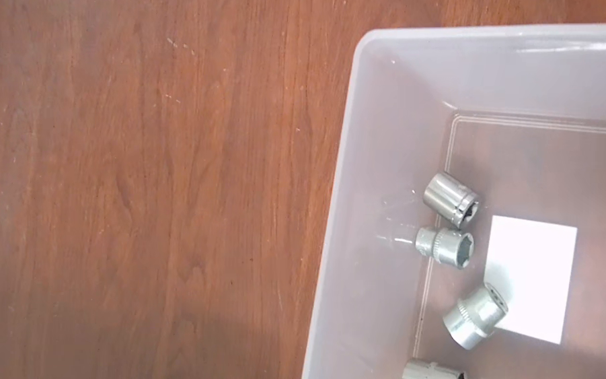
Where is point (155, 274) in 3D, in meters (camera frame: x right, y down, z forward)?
(-0.103, 0.060, 0.361)

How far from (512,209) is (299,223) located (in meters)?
0.128

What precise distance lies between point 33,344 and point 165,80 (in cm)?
27.1

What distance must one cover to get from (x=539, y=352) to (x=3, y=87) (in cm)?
57.5

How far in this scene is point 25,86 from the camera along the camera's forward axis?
0.523 metres

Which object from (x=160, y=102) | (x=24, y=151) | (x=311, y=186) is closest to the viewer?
(x=311, y=186)

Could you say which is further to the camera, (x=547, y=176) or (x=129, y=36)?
(x=129, y=36)

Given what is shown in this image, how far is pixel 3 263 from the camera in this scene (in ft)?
1.719

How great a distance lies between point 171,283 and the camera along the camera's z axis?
0.348 meters

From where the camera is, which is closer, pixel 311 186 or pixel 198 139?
pixel 311 186

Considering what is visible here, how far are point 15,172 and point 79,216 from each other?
0.127 meters

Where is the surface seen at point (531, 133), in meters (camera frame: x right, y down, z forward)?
(0.099, -0.023, 0.182)

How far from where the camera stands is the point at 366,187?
171mm

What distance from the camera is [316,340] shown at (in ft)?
0.528

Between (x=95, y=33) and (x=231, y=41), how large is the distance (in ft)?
0.582

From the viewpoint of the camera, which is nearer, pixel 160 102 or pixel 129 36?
pixel 160 102

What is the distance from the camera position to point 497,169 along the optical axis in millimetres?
191

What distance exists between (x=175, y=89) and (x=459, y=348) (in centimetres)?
27.2

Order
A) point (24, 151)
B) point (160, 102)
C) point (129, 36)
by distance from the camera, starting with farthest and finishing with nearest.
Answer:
point (24, 151) → point (129, 36) → point (160, 102)

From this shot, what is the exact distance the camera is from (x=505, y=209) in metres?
0.187

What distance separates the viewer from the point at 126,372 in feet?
1.225

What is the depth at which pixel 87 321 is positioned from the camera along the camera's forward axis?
0.416m

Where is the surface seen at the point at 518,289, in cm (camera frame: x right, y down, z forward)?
(9.3, 4.0, 17.9)
